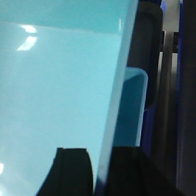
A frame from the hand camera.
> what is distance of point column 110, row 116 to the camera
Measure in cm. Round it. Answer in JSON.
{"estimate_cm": 12}
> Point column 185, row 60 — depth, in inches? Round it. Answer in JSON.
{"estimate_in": 16}
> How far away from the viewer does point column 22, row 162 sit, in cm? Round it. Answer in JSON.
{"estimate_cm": 22}
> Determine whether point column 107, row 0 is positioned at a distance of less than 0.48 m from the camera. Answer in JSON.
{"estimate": true}
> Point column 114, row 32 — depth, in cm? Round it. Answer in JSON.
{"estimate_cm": 23}
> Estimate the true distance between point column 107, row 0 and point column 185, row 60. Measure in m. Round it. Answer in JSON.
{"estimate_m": 0.23}
